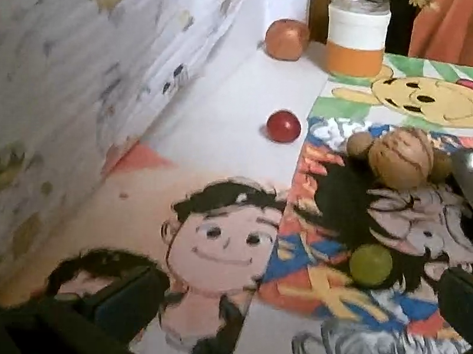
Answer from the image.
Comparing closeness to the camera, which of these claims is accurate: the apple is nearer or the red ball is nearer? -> the red ball is nearer
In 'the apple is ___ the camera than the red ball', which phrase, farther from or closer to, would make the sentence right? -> farther from
